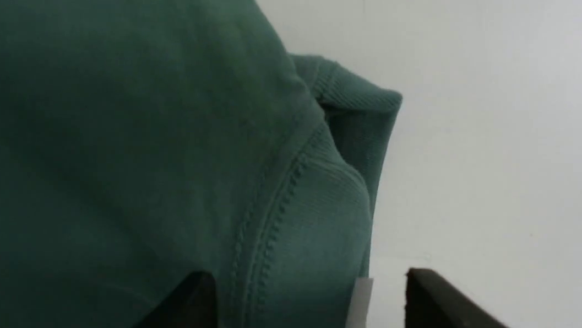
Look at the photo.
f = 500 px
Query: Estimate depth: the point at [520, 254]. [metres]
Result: 0.151
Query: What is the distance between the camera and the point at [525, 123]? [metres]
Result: 0.142
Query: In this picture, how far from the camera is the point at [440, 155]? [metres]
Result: 0.149
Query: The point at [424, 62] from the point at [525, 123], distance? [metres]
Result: 0.033
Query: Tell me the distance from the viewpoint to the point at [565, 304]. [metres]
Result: 0.150
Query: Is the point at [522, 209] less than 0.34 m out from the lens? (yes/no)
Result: Yes.
